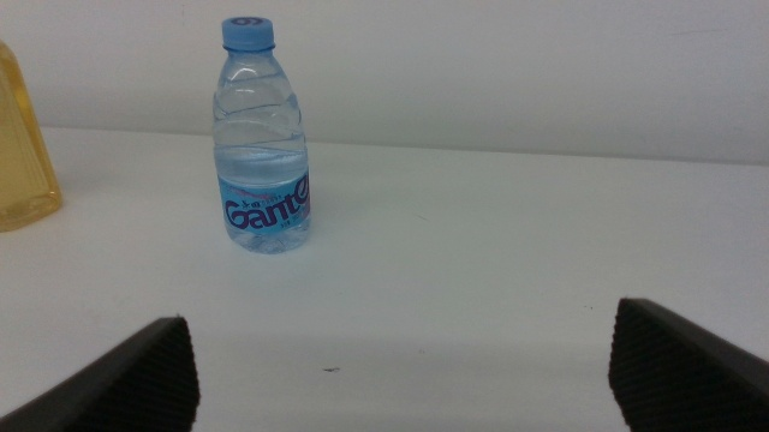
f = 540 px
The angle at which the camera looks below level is 32°.
